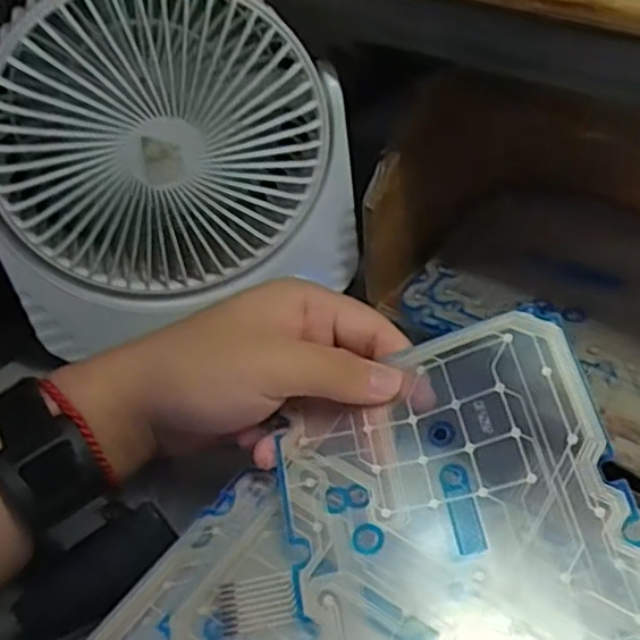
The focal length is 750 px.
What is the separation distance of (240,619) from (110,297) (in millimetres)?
211

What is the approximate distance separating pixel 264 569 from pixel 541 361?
136 millimetres

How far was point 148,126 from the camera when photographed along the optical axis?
36.5 cm

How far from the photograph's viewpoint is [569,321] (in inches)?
15.54

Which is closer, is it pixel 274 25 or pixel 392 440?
pixel 392 440

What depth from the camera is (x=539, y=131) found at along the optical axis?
0.44 m

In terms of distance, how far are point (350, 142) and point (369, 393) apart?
162 millimetres

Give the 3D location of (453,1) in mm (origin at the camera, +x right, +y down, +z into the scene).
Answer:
(54, -128, 310)

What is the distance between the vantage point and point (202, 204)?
1.333 ft

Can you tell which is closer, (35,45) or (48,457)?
(48,457)

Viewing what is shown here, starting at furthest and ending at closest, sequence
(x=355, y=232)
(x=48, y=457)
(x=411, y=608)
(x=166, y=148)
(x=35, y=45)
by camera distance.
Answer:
(x=355, y=232)
(x=166, y=148)
(x=35, y=45)
(x=48, y=457)
(x=411, y=608)

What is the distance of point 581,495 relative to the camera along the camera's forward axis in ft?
0.89

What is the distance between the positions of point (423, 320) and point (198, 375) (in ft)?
0.49

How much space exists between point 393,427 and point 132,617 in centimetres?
12.8

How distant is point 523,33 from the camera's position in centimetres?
29.8

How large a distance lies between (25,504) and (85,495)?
0.02 m

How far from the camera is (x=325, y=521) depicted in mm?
288

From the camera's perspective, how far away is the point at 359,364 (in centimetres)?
31.3

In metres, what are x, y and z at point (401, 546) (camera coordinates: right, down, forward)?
(0.031, 0.086, 0.280)

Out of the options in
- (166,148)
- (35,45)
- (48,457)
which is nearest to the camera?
(48,457)

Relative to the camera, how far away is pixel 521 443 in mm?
289

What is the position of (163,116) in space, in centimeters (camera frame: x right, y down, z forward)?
(-7.5, -9.8, 36.8)

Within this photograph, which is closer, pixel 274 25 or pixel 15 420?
pixel 15 420
